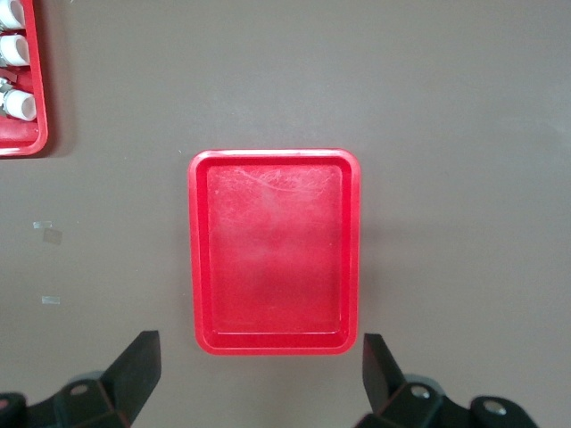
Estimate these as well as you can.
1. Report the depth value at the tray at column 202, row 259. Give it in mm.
558 millimeters
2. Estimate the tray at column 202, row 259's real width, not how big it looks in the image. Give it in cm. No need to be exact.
27 centimeters
